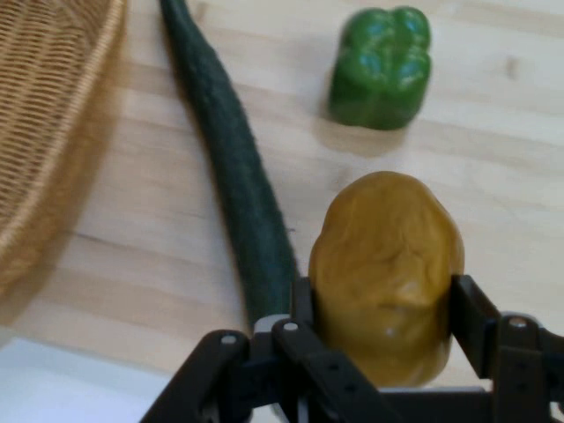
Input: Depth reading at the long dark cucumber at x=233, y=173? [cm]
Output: About 34 cm
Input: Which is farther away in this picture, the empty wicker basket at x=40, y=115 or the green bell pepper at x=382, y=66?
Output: The empty wicker basket
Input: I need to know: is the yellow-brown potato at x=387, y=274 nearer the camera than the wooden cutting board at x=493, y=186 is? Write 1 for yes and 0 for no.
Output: 1
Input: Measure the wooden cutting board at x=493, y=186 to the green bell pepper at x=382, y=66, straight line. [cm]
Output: About 12 cm
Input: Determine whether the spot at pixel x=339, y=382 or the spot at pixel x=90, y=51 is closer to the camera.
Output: The spot at pixel x=339, y=382
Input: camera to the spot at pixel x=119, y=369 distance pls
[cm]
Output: About 33 cm
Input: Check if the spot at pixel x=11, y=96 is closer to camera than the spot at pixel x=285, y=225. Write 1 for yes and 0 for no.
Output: 0
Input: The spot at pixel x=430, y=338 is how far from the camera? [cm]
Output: About 16 cm
